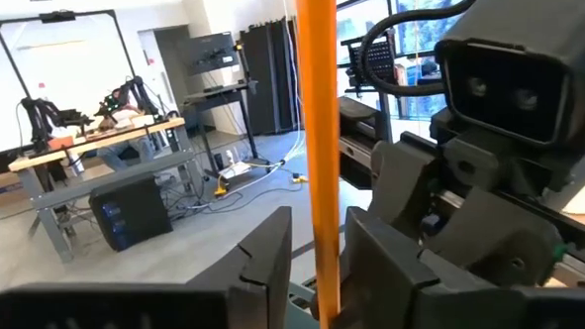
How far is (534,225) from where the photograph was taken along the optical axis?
0.11 metres

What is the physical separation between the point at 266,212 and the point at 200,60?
5.140ft

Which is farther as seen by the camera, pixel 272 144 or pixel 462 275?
pixel 272 144

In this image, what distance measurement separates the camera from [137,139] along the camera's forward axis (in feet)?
9.16

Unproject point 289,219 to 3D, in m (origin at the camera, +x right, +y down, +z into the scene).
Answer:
(-0.001, 0.016, 0.094)

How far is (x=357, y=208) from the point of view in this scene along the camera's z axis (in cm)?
10.0

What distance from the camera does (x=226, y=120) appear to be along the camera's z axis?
4.21 m

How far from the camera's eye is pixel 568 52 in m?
0.10

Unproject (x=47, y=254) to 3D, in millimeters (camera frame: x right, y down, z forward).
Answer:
(-2130, 776, 2737)

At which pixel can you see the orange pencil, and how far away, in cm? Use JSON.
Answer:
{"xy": [318, 85], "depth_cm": 7.3}

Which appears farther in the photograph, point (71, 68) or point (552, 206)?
point (71, 68)

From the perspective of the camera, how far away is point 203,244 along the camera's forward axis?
2359 millimetres

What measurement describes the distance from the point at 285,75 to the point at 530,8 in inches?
168.66

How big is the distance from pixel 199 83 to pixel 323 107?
3.45 m

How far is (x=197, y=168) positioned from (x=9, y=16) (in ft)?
7.03

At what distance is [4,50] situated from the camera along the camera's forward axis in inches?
114.10

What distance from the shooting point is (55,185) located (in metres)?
2.69

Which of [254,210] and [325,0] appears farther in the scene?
[254,210]
